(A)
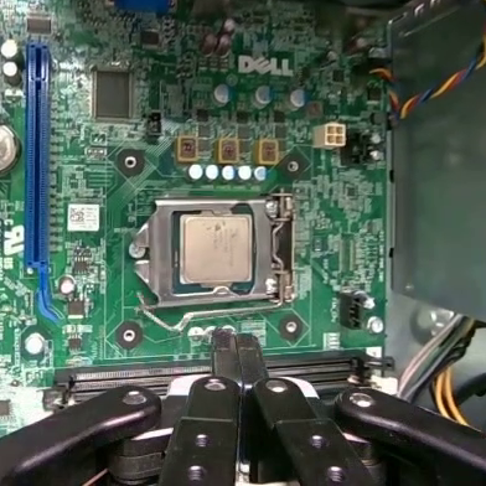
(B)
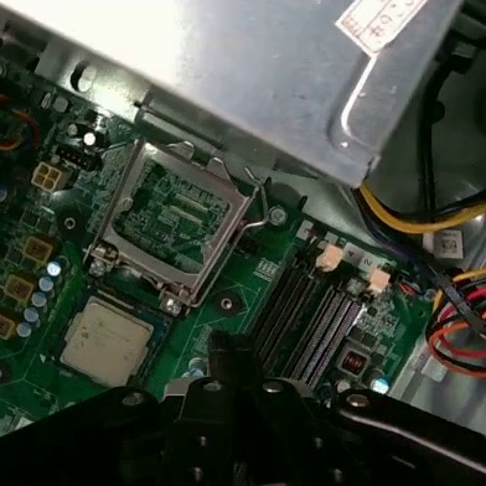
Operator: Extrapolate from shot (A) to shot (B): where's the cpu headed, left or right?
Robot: left
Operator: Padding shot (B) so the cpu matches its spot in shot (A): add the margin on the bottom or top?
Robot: bottom
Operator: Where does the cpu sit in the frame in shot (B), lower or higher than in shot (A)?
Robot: lower
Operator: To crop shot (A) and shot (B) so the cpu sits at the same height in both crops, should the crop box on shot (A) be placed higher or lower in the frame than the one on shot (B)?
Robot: higher
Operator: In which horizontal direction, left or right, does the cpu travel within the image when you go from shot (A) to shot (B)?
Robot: left
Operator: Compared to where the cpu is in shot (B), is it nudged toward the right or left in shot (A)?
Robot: right
